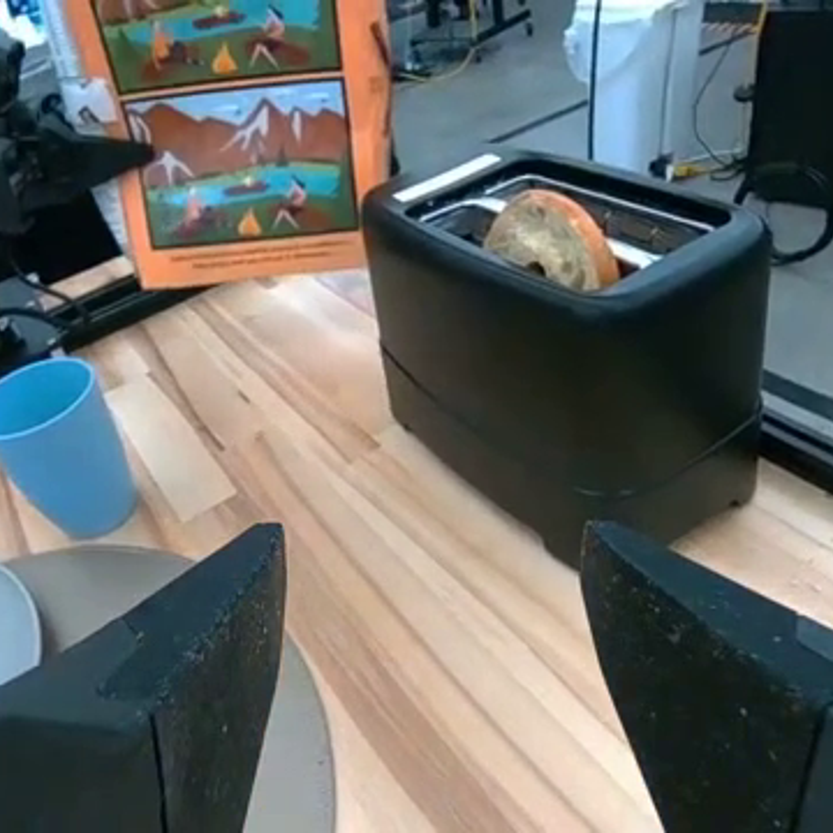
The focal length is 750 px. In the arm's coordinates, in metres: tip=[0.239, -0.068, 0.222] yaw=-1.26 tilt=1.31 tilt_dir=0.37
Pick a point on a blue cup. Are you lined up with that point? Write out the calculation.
Blue cup: at (56, 454)
Going straight down, the gripper lands: below the image
Gap right in the image ≈ -0.231 m
Gap up in the image ≈ 0.265 m
Image right, in the arm's axes = (cos(yaw), sin(yaw)) = (cos(-1.26), sin(-1.26)) = (0.306, -0.952)
Image up, in the arm's axes = (-sin(yaw), cos(yaw)) = (0.952, 0.306)
Move = gap right × image right + gap up × image up = -0.231 × (0.306, -0.952) + 0.265 × (0.952, 0.306) = (0.182, 0.301) m
Goal = tip + move = (0.239, -0.068) + (0.182, 0.301) = (0.421, 0.233) m
Distance to move = √(0.182² + 0.301²) = 0.352 m
Lined up (within 0.02 m)? 0.352 ≥ 0.02, so no
